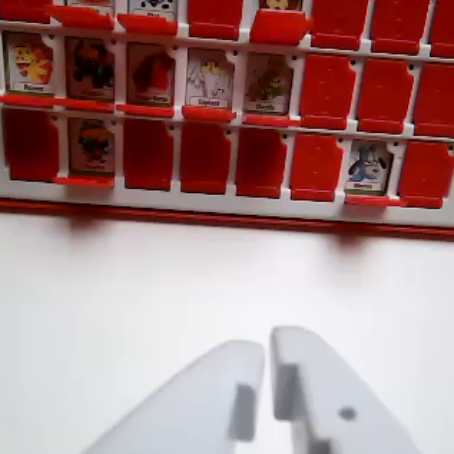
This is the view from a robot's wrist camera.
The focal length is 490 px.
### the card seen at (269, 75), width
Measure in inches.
0.9 inches.

